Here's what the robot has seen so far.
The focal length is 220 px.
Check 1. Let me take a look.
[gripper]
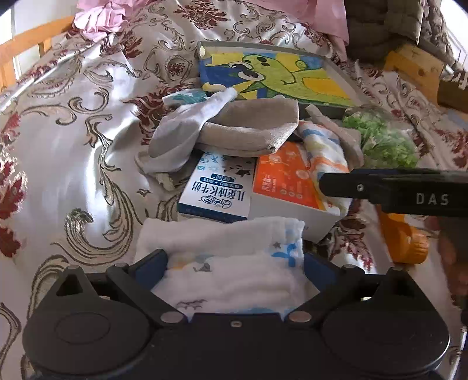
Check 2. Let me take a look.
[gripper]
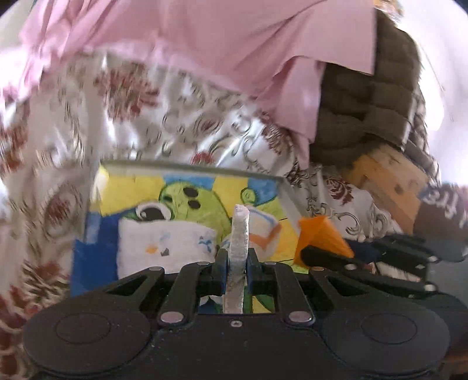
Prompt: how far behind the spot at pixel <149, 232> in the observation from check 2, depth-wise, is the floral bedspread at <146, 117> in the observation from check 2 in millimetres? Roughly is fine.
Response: 122

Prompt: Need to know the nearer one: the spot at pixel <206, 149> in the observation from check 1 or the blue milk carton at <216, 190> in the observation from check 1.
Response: blue milk carton at <216, 190> in the observation from check 1

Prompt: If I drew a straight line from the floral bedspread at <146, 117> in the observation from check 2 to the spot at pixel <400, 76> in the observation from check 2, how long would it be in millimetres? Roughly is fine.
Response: 688

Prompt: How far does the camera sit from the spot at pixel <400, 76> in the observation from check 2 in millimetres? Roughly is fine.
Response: 427

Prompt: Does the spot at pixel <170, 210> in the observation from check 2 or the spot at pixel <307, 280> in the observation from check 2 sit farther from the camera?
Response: spot at pixel <170, 210> in the observation from check 2

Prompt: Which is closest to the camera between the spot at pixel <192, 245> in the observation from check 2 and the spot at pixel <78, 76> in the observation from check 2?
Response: spot at pixel <192, 245> in the observation from check 2

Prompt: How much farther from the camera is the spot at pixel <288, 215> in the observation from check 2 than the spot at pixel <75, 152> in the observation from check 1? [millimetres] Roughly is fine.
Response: 261

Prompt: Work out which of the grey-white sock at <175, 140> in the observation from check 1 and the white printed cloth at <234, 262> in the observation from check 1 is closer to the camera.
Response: white printed cloth

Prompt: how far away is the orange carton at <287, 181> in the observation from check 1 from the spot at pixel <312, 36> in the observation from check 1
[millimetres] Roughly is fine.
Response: 637

